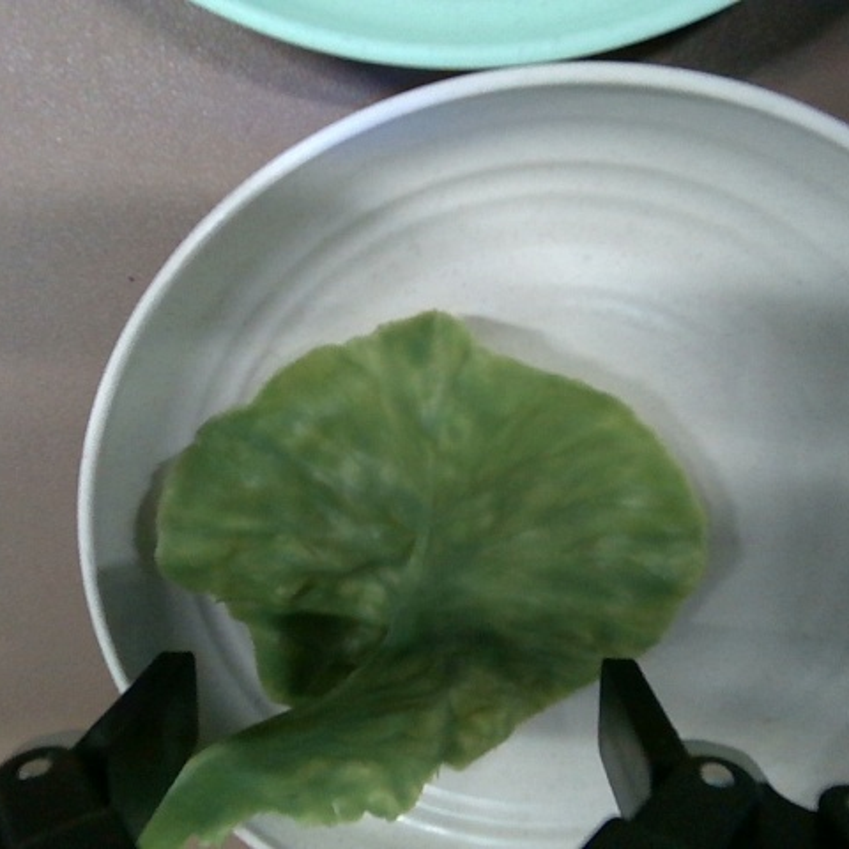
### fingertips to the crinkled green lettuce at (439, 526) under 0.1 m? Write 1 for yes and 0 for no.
1

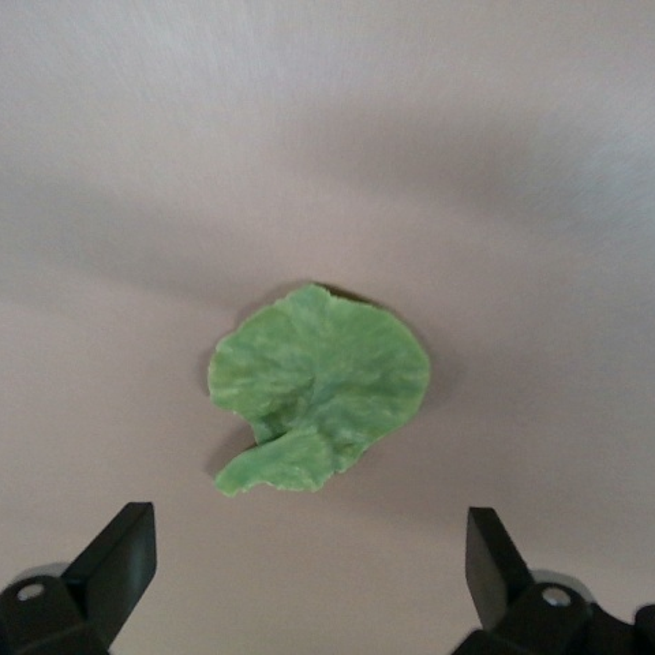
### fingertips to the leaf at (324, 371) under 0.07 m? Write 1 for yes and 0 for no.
0

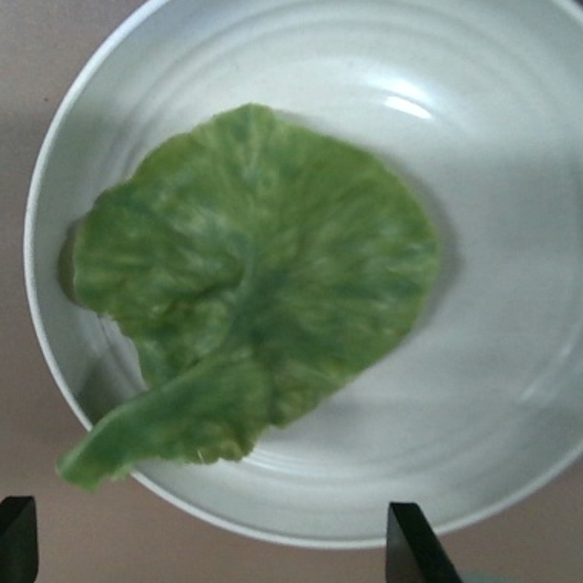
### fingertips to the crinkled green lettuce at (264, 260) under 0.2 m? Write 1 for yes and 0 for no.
1

